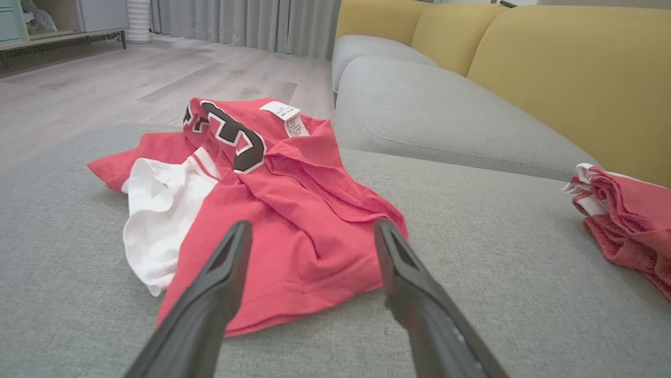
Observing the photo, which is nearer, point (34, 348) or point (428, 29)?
point (34, 348)

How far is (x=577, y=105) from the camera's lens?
0.873 m

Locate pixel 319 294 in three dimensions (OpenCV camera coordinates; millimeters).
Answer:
(-9, 61, 175)

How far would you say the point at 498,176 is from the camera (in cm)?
41.1

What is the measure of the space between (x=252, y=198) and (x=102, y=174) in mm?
126

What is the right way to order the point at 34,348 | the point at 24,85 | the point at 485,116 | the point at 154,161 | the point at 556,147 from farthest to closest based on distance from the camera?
1. the point at 24,85
2. the point at 485,116
3. the point at 556,147
4. the point at 154,161
5. the point at 34,348

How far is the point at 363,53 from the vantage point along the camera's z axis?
1.681 meters

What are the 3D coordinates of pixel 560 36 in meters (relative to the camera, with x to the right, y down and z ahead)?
(0.698, -0.476, 1.005)

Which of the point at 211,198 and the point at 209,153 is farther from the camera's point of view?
the point at 209,153

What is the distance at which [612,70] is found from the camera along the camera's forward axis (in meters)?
0.791

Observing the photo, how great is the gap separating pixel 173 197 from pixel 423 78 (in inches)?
40.79

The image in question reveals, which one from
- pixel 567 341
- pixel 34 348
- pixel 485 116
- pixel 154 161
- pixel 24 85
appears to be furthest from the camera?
pixel 24 85

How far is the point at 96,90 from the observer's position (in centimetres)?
149.3

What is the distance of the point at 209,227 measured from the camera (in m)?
0.191

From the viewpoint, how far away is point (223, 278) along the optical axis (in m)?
0.075

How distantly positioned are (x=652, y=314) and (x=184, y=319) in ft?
1.032

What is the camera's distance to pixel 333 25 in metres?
3.355

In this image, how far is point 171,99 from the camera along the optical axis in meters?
1.562

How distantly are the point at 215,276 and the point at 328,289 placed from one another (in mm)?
110

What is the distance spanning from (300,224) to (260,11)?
368.9 cm

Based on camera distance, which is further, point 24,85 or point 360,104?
point 24,85

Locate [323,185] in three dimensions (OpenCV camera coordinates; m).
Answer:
(-0.010, -0.003, 0.271)

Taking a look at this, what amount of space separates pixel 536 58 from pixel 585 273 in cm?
109.7
